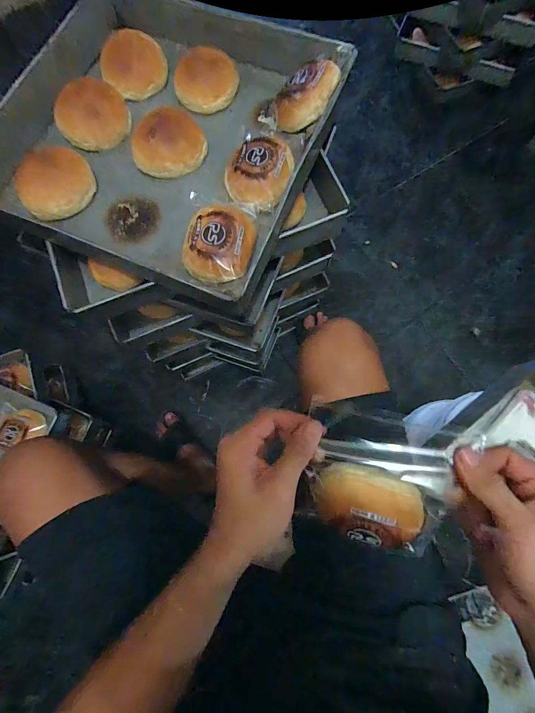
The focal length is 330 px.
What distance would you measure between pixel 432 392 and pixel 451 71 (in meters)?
1.078

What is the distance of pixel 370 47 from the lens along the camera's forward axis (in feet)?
3.818

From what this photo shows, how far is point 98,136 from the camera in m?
0.467

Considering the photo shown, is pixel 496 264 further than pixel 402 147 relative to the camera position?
No

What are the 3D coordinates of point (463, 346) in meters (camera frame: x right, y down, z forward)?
(0.559, -0.028, 0.949)

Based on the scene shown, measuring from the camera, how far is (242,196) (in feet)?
1.458

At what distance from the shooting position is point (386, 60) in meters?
1.171

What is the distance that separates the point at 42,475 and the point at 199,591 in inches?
11.33

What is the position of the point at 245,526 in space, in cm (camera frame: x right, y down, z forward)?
(-1.7, 13.0, 25.4)

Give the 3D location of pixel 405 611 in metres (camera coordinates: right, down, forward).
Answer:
(0.154, 0.284, 0.370)

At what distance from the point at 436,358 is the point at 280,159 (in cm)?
76.6

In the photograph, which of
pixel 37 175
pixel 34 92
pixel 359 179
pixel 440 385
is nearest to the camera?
pixel 37 175

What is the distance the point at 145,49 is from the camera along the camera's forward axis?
0.485 metres

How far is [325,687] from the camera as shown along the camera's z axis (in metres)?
0.344

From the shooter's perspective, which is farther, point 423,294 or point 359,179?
point 359,179

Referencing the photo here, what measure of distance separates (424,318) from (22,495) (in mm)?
1004

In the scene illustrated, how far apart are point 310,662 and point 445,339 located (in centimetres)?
86.0

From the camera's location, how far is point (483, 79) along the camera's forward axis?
113.3cm

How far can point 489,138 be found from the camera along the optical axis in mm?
1168

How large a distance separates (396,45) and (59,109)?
4.062 feet

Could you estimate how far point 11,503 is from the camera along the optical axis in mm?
394

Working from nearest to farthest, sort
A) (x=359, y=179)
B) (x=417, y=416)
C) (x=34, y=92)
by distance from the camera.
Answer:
1. (x=34, y=92)
2. (x=417, y=416)
3. (x=359, y=179)

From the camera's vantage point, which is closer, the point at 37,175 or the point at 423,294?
the point at 37,175
